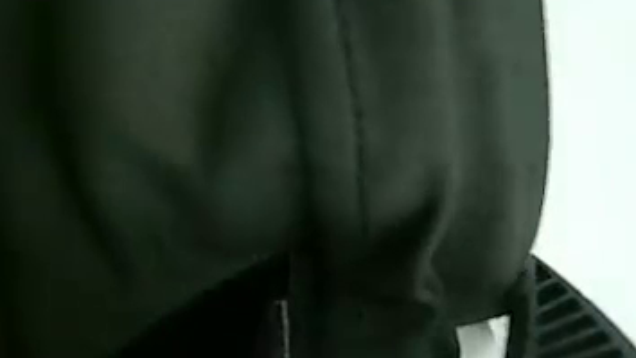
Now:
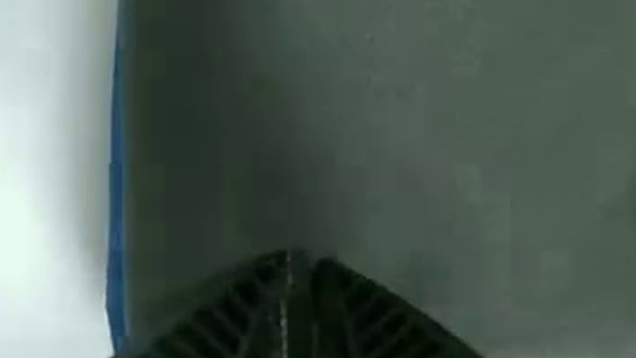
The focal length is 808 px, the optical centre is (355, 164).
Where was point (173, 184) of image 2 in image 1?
out of view
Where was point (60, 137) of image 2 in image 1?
out of view
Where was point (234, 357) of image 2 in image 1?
on the gripper
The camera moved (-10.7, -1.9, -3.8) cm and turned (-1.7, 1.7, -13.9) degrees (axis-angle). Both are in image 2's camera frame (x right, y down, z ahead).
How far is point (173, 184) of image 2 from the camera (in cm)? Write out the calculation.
Same point in image 1: out of view, so can't triangulate
Depth ~ 15.4 cm
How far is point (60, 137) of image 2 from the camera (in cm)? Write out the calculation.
Same point in image 1: out of view, so can't triangulate
Depth ~ 18.4 cm
